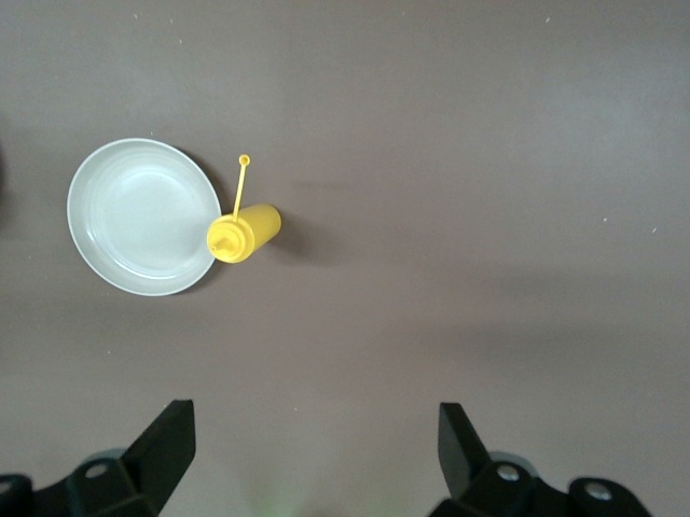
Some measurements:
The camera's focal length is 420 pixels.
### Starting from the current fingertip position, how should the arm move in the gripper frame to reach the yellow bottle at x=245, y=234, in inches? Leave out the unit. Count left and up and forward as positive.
+3.3, +2.2, +9.5

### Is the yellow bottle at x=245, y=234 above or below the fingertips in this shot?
above

